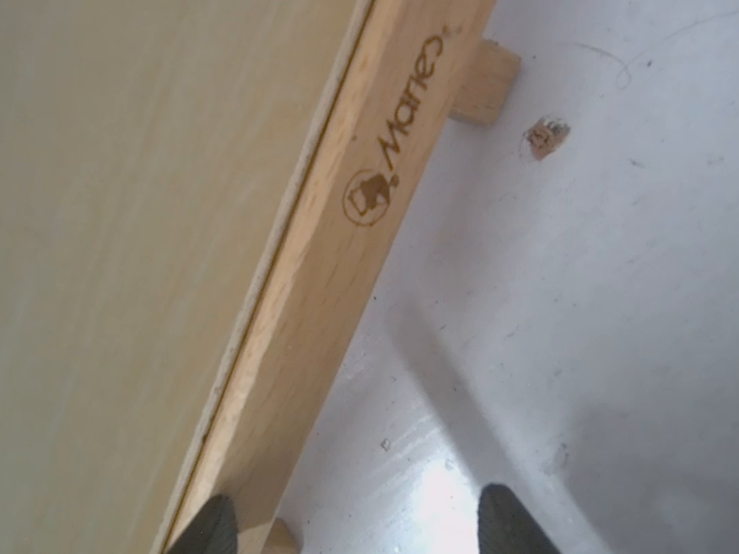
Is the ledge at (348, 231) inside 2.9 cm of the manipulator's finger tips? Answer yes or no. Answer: No.
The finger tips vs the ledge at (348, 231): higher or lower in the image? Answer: Lower.
